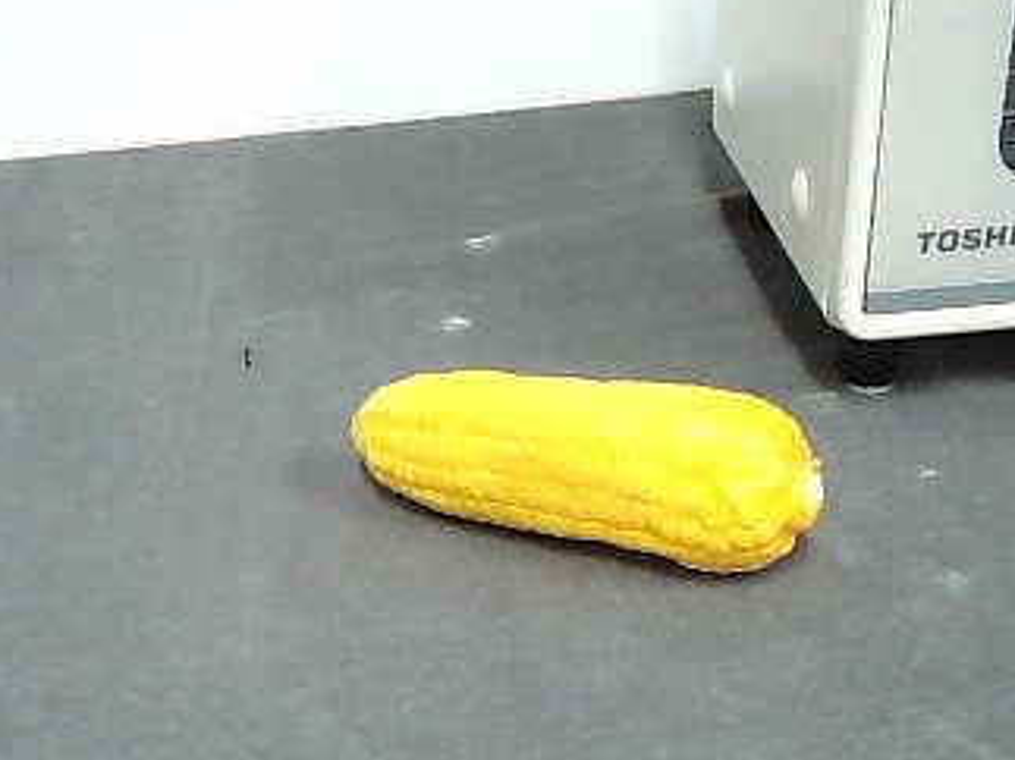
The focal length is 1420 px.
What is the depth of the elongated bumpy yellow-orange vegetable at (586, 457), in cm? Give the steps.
Actual span ≈ 13.2 cm
Edge pixels: (355, 414), (825, 502)
Span in the image = √((825 − 355)² + (502 − 414)²) = 478 px
Depth = focal length × actual span ÷ span in the image = 1420 × 13.2 ÷ 478 = 39.2 cm
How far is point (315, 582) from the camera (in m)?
0.381
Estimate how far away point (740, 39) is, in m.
0.521
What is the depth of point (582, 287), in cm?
53.0
